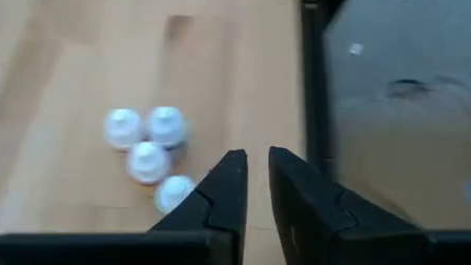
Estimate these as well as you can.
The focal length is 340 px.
L/R of the white cap at (175, 188) w.r.t. gripper - left
Hand cam up/down from the gripper's centerline for the white cap at (175, 188) - down
jaw tips to the white cap at (175, 188) forward along the tool axis - 2.1 centimetres
